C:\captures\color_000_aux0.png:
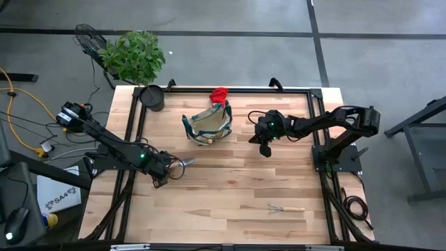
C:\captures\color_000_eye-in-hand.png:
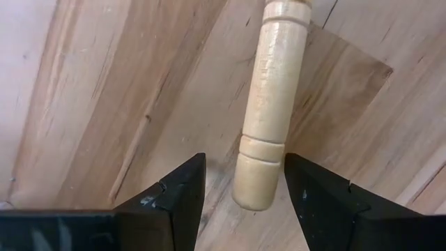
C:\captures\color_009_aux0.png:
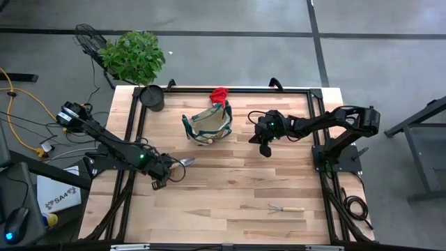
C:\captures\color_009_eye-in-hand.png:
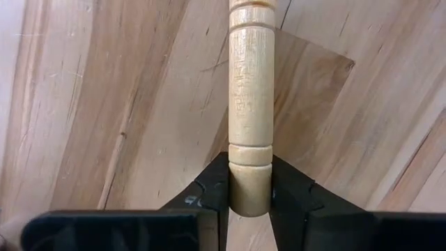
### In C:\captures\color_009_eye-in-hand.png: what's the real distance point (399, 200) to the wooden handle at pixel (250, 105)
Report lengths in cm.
10.1 cm

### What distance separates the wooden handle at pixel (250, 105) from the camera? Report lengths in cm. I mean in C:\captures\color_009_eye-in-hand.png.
7.9 cm

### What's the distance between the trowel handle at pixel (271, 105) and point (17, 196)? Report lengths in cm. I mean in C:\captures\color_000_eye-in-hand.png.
14.8 cm

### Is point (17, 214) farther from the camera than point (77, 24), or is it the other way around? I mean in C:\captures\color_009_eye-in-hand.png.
point (17, 214)

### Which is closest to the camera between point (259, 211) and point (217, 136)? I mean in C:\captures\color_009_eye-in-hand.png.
point (259, 211)

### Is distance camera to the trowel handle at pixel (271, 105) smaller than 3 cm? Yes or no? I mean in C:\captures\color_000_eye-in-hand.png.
no

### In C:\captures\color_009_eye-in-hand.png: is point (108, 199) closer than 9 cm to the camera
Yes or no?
no

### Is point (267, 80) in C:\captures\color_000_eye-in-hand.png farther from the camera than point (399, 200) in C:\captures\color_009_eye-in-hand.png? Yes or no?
no

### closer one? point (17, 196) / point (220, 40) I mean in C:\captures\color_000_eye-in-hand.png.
point (220, 40)

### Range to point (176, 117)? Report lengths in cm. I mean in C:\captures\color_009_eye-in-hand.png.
11.0 cm

